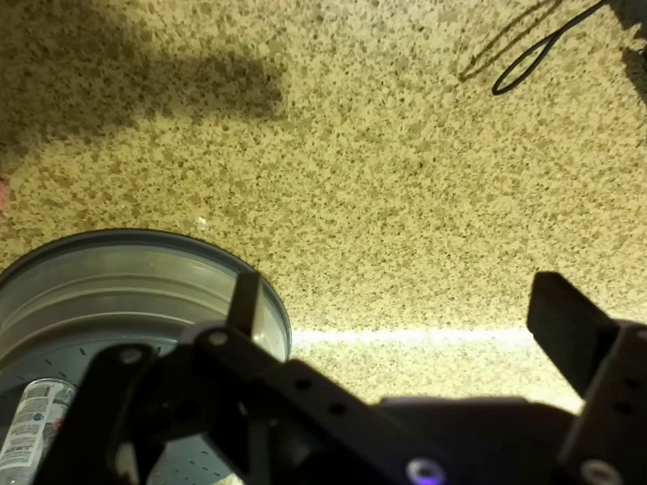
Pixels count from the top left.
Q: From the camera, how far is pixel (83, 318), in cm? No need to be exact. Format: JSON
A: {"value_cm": 32}
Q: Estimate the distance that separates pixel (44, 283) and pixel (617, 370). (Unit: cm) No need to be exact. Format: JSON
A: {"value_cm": 36}
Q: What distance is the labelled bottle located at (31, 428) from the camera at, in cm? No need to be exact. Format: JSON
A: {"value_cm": 29}
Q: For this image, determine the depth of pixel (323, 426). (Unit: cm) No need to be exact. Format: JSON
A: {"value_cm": 8}
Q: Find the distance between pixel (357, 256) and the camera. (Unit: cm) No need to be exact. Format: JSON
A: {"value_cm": 42}
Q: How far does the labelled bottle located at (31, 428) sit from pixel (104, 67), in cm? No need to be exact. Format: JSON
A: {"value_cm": 23}
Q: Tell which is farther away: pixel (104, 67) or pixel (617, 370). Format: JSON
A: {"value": "pixel (104, 67)"}
